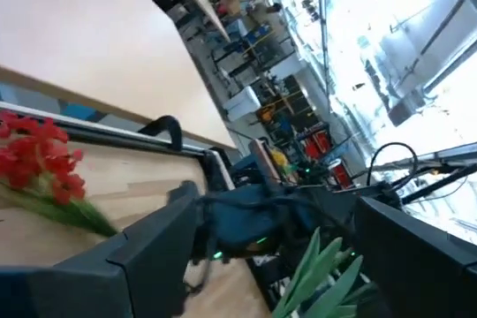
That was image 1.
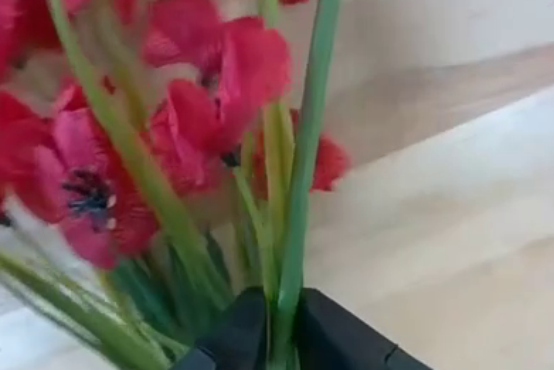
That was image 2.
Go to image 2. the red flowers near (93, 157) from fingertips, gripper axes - 4.7 cm left, 3.4 cm up, 1.5 cm forward.
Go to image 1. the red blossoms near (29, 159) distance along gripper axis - 20.1 cm.
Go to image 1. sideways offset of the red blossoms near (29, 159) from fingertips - 26.1 cm left.
